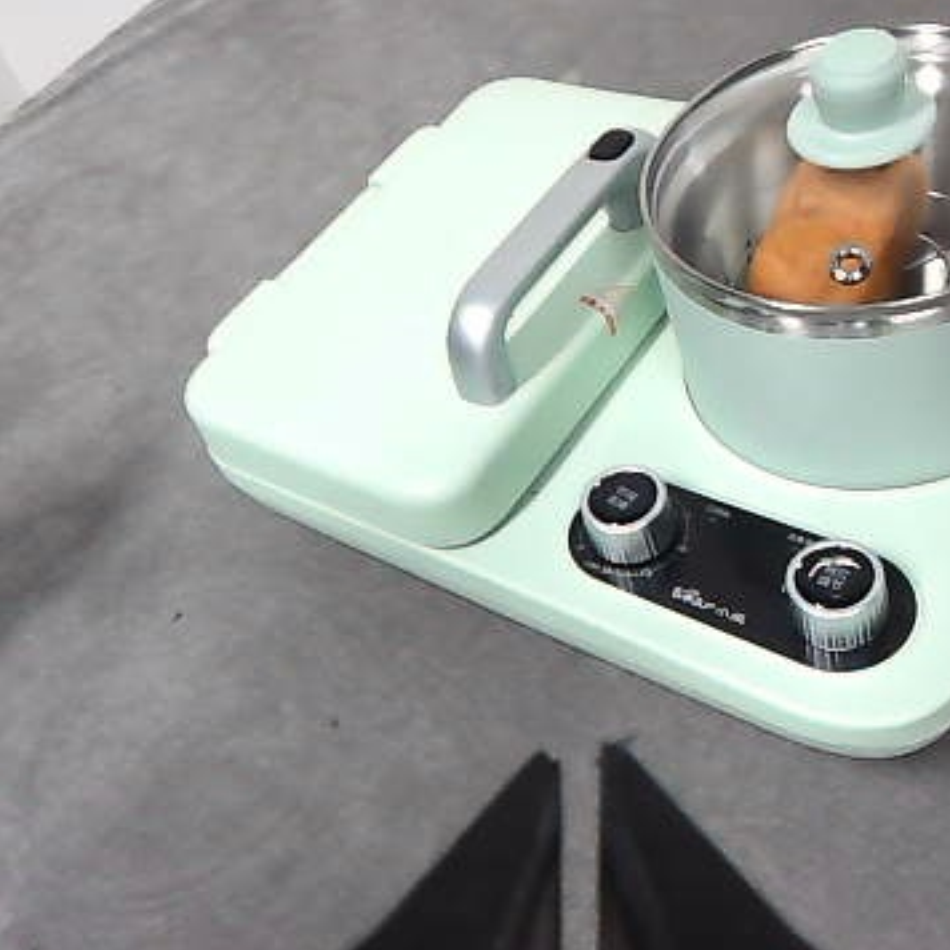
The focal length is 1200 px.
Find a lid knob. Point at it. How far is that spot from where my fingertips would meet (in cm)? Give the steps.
Where the fingertips would meet: at (583, 792), depth ≈ 12.3 cm
Lid knob: at (863, 113), depth ≈ 39.8 cm
Forward = object depth − fingertip depth = 39.8 − 12.3 = 27.5 cm
Right of the fingertips ≈ 9.4 cm
Down from the fingertips ≈ -15.8 cm
Straight-line distance = √(forward² + right² + down²) = √(27.5² + 9.4² + (-15.8)²) = 33.1 cm
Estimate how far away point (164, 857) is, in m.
0.48
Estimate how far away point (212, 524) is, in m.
0.59
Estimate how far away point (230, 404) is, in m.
0.51
